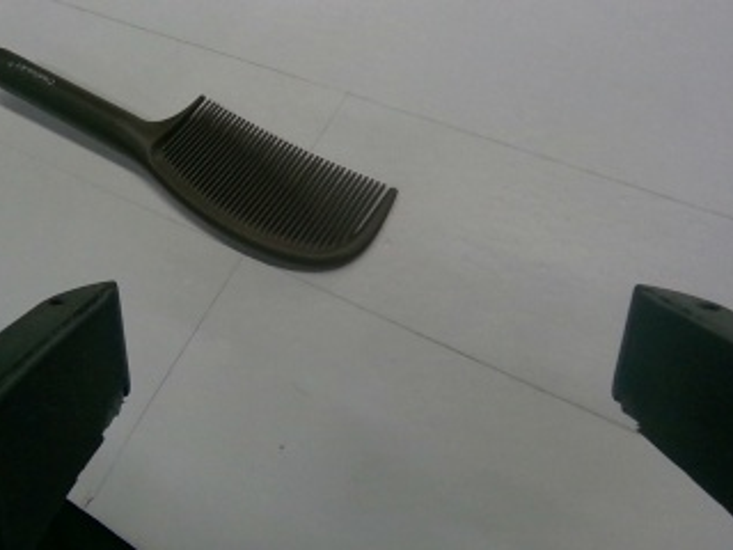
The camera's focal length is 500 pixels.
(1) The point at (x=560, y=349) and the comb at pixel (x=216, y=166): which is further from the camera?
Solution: comb at pixel (x=216, y=166)
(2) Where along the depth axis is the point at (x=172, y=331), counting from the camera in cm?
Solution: 19.0
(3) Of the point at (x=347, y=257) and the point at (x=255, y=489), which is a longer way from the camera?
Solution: point at (x=347, y=257)
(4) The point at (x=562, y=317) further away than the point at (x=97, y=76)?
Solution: no
